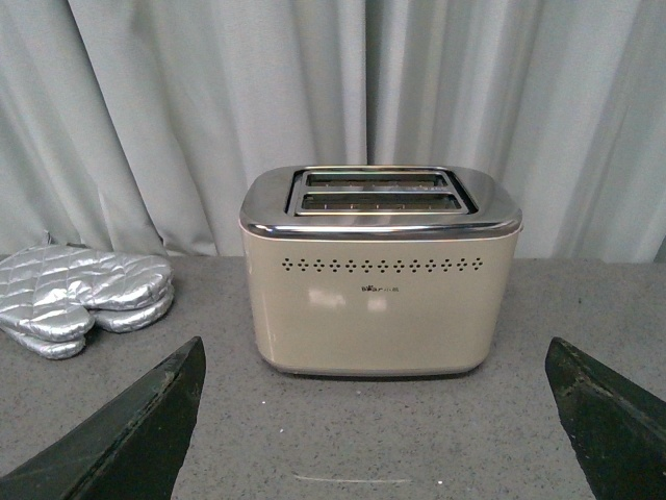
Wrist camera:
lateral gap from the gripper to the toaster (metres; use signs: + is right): +0.03
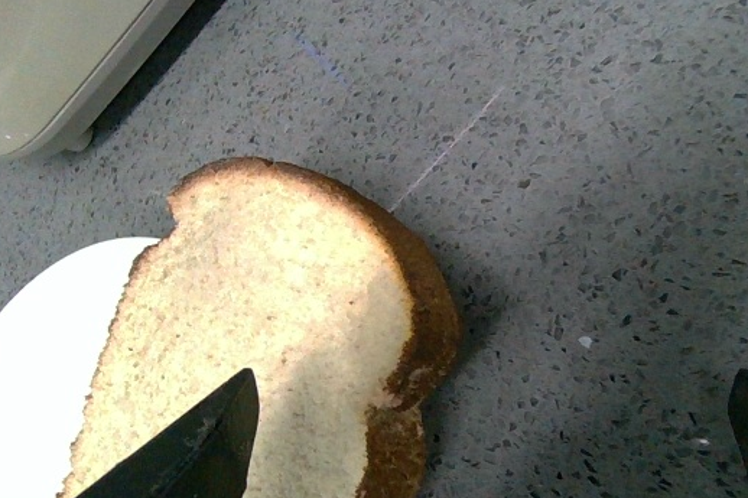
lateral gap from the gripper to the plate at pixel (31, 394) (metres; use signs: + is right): -0.16
